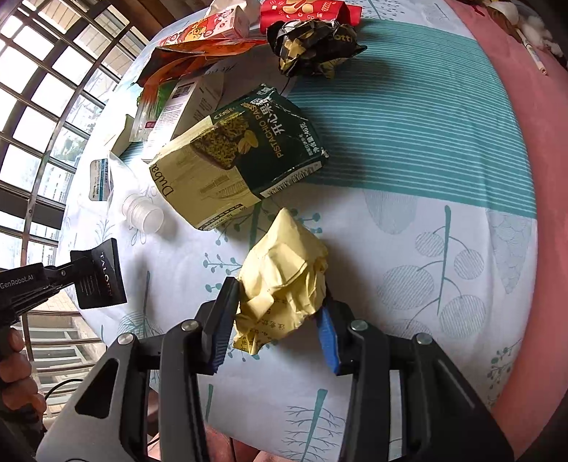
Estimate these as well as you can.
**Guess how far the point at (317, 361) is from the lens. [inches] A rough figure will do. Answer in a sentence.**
The point at (317, 361) lies at roughly 5 inches from the camera.

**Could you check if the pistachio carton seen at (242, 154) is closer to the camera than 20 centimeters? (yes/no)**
yes

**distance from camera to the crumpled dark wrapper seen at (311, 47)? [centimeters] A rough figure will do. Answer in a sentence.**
From the viewpoint of this photo, the crumpled dark wrapper seen at (311, 47) is 11 centimeters away.

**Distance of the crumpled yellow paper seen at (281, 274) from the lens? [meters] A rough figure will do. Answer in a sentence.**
The z-distance from the camera to the crumpled yellow paper seen at (281, 274) is 0.09 meters.

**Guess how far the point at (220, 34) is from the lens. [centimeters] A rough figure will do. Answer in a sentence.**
The camera sees the point at (220, 34) at a depth of 17 centimeters.

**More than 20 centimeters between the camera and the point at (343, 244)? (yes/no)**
no

